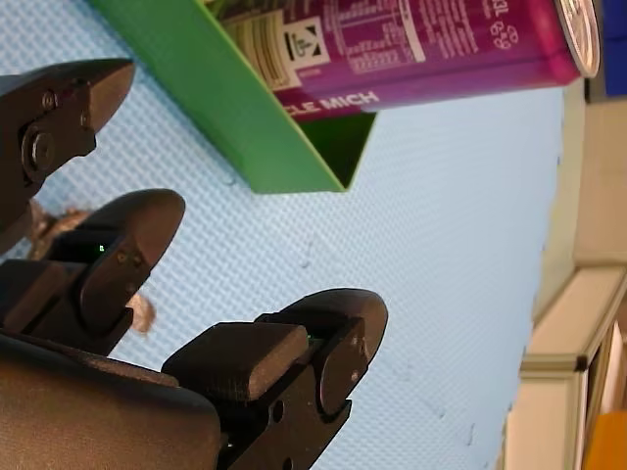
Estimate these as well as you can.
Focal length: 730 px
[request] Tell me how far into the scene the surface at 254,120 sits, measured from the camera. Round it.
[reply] 24cm
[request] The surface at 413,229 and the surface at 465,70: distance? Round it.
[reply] 18cm
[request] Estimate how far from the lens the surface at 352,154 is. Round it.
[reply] 26cm
